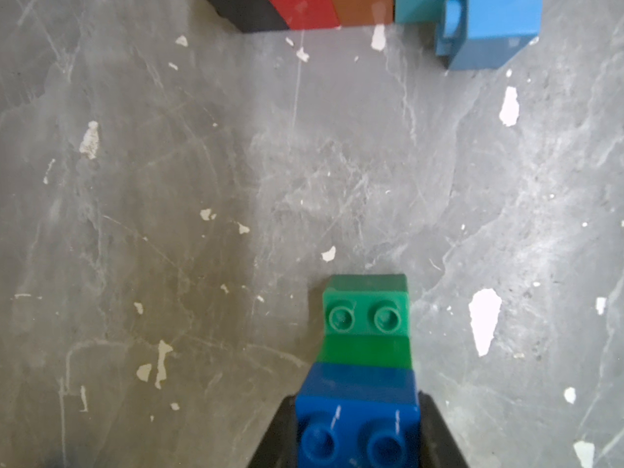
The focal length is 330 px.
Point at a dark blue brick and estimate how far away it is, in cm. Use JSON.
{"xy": [356, 453], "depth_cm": 8.0}
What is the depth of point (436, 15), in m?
0.114
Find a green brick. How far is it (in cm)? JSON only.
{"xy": [367, 320], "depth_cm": 11.6}
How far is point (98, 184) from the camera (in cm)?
14.6
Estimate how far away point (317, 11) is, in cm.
11.0
